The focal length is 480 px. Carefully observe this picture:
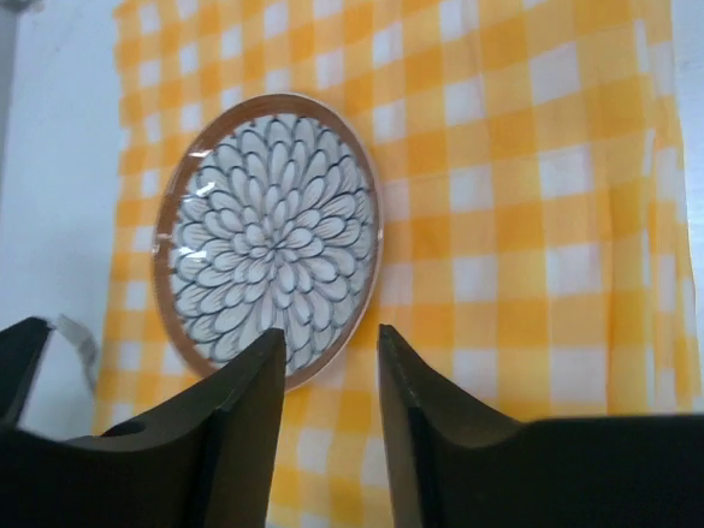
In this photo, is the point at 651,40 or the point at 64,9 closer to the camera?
the point at 651,40

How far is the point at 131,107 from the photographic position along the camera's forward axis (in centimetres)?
45.1

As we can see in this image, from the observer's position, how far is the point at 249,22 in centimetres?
37.5

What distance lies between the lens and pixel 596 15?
0.777 ft

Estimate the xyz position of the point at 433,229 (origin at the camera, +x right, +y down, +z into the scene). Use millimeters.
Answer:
(48, -20, 281)

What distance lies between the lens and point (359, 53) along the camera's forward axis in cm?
32.1

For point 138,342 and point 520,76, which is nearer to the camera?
point 520,76

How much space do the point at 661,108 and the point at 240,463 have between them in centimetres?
24.1

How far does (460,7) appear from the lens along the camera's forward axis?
0.926 feet

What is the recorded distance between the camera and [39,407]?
0.517m

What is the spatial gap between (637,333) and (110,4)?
59.2 cm

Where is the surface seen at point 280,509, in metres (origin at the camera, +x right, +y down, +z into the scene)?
(-0.047, 0.161, 0.307)

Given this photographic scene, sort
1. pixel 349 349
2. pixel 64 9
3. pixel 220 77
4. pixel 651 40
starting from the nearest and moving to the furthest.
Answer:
pixel 651 40, pixel 349 349, pixel 220 77, pixel 64 9

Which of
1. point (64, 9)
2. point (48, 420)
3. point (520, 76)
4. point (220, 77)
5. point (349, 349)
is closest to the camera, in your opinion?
point (520, 76)

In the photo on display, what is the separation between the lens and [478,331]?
26.0 cm

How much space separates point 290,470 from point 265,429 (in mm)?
218

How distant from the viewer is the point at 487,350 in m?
0.256

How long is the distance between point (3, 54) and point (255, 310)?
0.626 metres

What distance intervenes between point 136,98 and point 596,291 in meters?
0.424

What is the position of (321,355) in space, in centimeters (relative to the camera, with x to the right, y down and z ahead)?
(-1.8, 5.6, 29.0)

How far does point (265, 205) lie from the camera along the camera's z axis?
35.3cm

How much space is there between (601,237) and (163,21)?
41.0cm

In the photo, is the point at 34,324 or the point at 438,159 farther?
the point at 34,324
